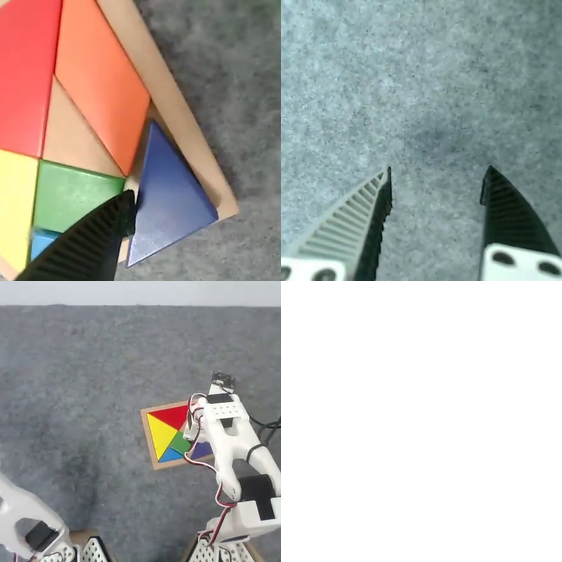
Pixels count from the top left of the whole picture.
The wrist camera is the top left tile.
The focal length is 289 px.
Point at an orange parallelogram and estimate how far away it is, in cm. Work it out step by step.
Position in the image: (99, 83)
Edges: (61, 14), (137, 144)
Size in pixels = √((137 - 61)² + (144 - 14)²) = 151 px
Physical size ≈ 5.3 cm
Distance = focal length × physical size / size in pixels = 289 × 5.3 / 151 = 10.1 cm
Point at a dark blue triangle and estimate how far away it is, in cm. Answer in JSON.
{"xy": [167, 193], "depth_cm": 11.6}
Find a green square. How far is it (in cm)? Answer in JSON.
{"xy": [73, 196], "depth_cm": 12.7}
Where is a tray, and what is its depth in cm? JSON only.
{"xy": [163, 80], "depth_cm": 10.7}
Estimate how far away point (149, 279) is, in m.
0.159
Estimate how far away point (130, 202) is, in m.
0.119
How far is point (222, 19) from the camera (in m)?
0.103
